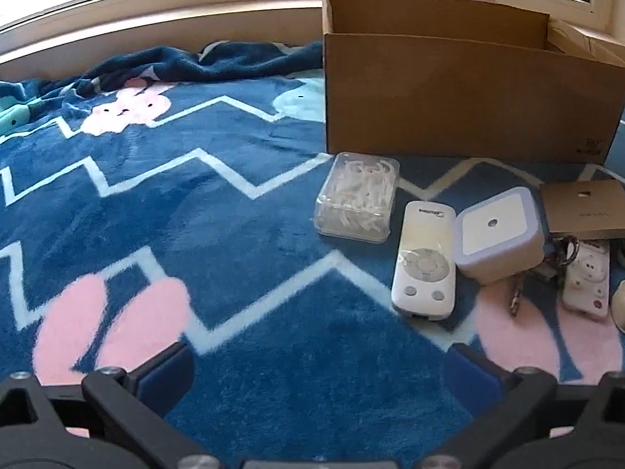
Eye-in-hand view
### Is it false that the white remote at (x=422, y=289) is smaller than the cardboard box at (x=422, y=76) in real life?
no

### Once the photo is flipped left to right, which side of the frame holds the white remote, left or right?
left

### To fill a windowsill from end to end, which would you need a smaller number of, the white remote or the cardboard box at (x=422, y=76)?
the cardboard box

